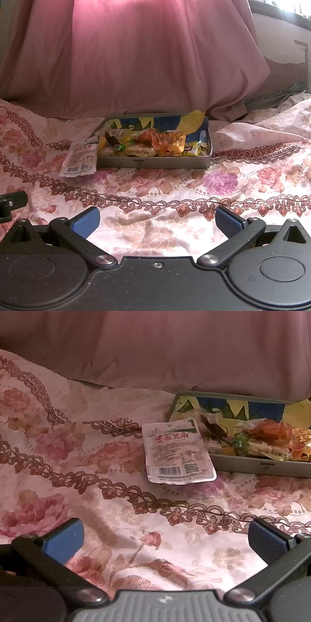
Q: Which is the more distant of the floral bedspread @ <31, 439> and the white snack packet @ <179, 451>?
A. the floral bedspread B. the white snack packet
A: A
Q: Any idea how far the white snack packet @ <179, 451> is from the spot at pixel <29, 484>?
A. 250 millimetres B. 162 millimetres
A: A
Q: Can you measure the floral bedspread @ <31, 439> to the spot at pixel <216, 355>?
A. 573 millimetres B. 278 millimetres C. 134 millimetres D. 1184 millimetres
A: A
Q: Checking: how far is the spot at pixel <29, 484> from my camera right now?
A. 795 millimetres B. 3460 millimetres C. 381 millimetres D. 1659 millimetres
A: C
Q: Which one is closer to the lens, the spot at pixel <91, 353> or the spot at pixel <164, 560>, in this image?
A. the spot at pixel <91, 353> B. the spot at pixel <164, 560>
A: B
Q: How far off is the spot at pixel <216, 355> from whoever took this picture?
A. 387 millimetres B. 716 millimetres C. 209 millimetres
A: B
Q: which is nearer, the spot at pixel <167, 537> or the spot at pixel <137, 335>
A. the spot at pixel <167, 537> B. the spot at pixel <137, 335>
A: A
